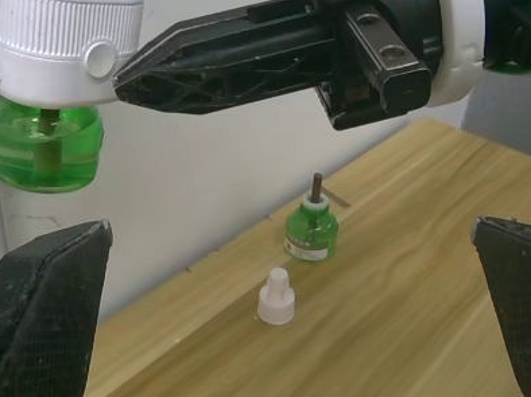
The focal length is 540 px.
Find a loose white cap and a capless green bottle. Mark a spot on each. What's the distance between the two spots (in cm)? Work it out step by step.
Loose white cap: pixel (275, 296), depth: about 42.0 cm
Capless green bottle: pixel (310, 228), depth: about 46.7 cm
Gap in the image plane: about 6.0 cm
Depth gap = 46.7 - 42.0 = 4.7 cm
Total distance = sqrt(gap in the image plane^2 + depth gap^2) = sqrt(6.0^2 + 4.7^2) = 7.6 cm
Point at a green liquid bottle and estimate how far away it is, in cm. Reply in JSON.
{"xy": [45, 143], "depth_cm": 20.5}
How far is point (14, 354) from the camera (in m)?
0.062
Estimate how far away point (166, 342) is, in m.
0.415
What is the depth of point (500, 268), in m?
0.095
